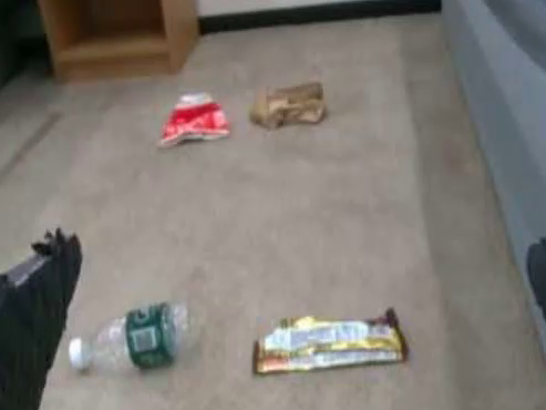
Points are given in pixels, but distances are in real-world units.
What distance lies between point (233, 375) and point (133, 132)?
2.558ft

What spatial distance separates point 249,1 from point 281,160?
85.0 cm

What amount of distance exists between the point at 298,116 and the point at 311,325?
1.953ft

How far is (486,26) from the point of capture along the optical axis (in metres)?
0.908

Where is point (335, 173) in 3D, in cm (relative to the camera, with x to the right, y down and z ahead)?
(12.6, -4.7, 111.7)

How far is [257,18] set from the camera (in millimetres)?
1916

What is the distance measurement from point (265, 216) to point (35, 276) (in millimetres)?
925

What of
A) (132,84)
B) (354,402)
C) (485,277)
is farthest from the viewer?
(132,84)

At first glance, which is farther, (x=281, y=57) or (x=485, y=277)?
(x=281, y=57)

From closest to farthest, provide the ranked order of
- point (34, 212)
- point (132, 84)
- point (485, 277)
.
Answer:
point (485, 277), point (34, 212), point (132, 84)

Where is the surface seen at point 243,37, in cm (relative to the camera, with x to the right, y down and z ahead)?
(-10.5, -42.6, 186.6)

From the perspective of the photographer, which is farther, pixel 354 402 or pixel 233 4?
pixel 233 4

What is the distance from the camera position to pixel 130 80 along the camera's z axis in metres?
1.678

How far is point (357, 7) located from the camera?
1858 mm

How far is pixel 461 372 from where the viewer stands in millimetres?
699

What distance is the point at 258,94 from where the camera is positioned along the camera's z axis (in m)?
1.346

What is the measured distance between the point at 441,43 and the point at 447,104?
35.5cm

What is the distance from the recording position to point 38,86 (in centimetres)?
171.5

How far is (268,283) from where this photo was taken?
2.878 ft

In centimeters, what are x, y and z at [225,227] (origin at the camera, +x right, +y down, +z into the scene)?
(-9.1, 3.3, 100.7)

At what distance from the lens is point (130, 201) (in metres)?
1.122

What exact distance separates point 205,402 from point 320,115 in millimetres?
731

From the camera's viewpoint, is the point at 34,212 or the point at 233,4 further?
the point at 233,4
